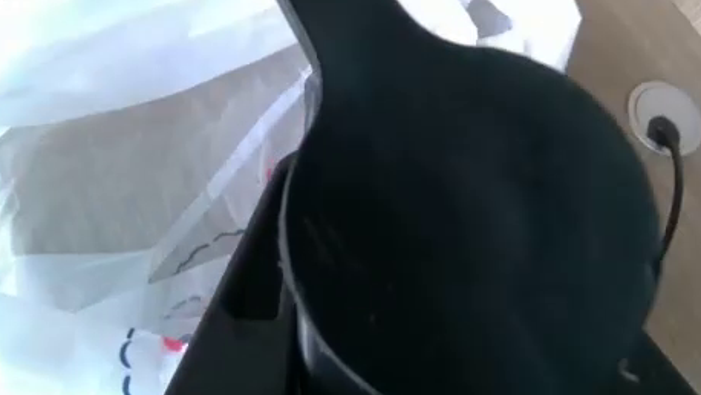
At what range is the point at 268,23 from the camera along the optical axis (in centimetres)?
28.3

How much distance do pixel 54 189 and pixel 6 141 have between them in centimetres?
3.5

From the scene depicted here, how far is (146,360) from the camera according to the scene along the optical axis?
0.616 feet

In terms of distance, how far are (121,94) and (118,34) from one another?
3.3 cm

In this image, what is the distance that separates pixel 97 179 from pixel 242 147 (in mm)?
79

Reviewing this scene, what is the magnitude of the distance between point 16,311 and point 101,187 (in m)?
0.076

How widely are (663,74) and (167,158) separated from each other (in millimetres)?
341

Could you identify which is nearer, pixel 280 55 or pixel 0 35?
pixel 0 35

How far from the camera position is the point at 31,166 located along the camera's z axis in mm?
254

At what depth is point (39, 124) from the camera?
26.0 centimetres

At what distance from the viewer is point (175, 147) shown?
0.273m

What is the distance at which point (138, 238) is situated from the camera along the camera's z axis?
25.6 centimetres

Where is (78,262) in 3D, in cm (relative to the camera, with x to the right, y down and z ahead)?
(-13.5, 3.2, 24.4)

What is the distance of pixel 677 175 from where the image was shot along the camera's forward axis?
33.9 cm

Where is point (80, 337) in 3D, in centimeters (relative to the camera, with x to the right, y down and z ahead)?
(-10.8, 5.6, 19.5)

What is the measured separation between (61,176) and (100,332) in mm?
102

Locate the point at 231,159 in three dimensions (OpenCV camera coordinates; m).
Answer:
(-0.066, -0.021, 0.275)

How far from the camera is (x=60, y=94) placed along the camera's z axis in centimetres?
25.8

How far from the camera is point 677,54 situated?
1.111 ft
